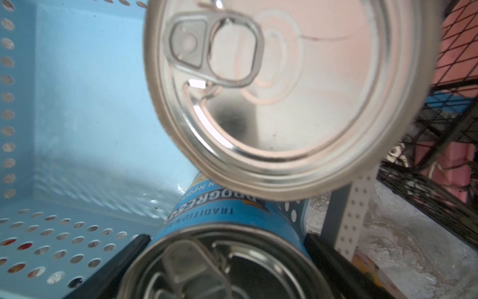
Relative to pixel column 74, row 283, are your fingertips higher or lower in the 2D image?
higher

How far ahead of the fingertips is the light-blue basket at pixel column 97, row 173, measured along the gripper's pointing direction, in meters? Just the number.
0.087

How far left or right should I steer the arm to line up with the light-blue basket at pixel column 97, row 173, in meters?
left: 0.147

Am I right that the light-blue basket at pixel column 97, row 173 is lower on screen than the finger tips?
no

